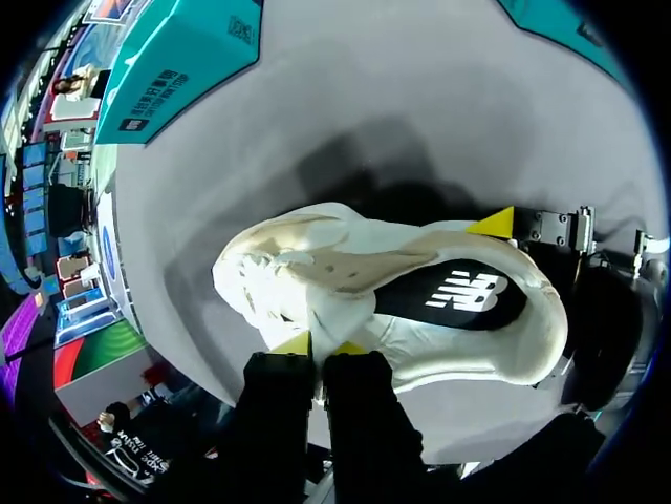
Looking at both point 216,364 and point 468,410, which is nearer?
point 468,410

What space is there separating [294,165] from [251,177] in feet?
0.190

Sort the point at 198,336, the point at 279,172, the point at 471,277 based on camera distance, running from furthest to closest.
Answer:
the point at 198,336 → the point at 279,172 → the point at 471,277

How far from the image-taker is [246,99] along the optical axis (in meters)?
0.210

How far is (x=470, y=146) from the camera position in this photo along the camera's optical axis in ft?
0.457

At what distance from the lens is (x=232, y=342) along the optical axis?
1.029 feet

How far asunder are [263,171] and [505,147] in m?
0.238

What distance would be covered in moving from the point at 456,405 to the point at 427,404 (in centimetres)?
3.9

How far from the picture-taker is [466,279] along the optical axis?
0.421ft

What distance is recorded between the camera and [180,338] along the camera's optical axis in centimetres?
41.3

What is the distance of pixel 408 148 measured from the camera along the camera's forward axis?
161 millimetres

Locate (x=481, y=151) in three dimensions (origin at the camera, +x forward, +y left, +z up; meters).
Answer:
(0.136, -0.126, 0.081)

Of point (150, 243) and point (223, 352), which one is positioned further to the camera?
point (150, 243)

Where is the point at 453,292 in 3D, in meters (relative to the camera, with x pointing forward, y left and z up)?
(0.134, -0.087, -0.028)

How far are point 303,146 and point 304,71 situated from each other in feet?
0.293

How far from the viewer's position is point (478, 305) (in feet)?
0.421

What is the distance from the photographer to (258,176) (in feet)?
0.739

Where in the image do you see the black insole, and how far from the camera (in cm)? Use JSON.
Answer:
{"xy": [461, 295], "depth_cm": 13.2}
